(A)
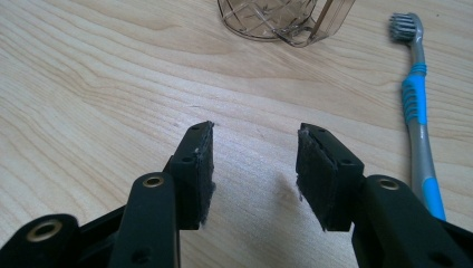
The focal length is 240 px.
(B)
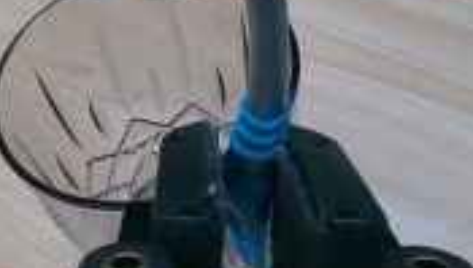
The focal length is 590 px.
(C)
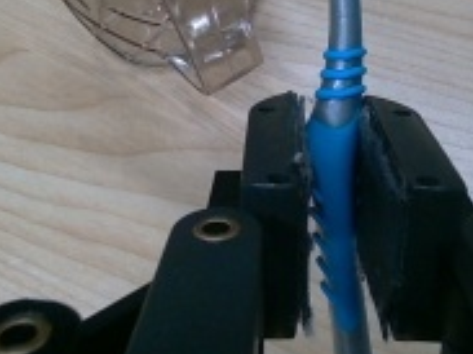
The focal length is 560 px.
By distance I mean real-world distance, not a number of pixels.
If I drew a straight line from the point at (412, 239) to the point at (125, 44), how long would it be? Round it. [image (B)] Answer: Around 5in
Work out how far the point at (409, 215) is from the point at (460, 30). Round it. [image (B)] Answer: Around 4in
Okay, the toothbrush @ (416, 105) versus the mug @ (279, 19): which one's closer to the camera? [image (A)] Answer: The toothbrush
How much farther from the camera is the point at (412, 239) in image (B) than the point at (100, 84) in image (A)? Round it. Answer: 3in
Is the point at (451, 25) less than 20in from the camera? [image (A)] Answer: Yes
